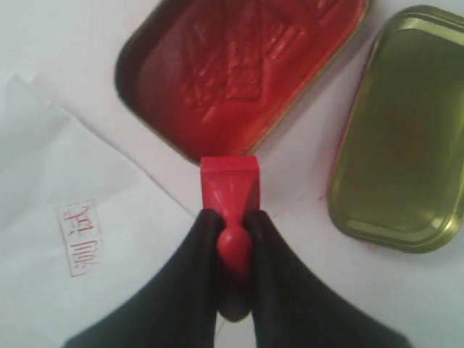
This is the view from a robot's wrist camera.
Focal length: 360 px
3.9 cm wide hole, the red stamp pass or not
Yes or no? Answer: Yes.
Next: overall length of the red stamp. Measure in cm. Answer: Around 3.9 cm long.
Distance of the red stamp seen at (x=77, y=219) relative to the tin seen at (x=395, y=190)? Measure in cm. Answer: Estimated: 18.2 cm.
